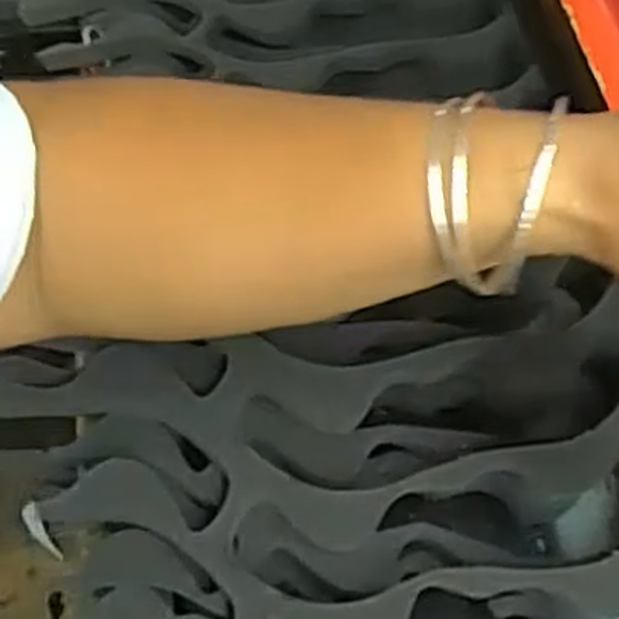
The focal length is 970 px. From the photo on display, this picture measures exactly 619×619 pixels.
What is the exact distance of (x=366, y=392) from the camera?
19.06 inches

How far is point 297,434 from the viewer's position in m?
0.481

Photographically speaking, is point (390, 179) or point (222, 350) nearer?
point (390, 179)

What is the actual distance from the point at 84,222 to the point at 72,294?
0.031m

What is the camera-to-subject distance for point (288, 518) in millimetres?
455

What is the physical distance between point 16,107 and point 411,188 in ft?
0.467

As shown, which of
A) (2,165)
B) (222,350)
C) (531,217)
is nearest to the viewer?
(531,217)

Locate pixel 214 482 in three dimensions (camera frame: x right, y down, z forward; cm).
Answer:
(-4.3, 7.6, 46.5)

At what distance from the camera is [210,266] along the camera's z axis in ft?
1.062

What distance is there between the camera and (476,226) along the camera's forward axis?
295mm

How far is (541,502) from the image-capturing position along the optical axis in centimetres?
52.1

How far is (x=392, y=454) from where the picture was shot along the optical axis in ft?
1.672

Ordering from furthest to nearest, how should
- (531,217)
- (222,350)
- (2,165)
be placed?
(222,350) → (2,165) → (531,217)

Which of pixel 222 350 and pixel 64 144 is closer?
pixel 64 144

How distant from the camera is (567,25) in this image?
55.1cm

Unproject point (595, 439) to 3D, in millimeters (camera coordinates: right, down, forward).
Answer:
(137, 61, 475)

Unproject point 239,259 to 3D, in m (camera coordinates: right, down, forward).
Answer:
(-0.023, -0.017, 0.318)

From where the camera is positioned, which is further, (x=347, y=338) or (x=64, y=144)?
(x=347, y=338)

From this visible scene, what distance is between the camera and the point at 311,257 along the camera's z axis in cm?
31.1

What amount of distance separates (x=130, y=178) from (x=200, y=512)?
0.193 m

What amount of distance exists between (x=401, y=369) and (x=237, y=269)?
190 mm

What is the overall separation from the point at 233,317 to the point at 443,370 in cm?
18.7

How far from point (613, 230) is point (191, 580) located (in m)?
0.262
